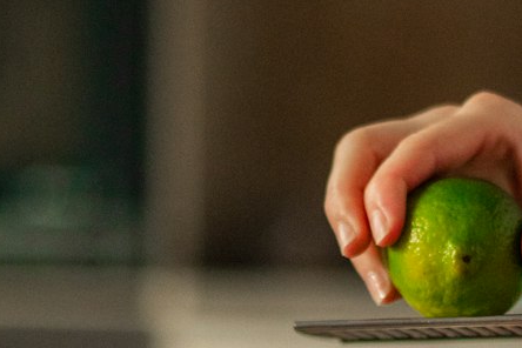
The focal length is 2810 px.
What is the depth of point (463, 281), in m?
1.144
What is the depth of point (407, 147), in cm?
114.8
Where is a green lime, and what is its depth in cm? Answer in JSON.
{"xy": [459, 251], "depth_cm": 113.6}
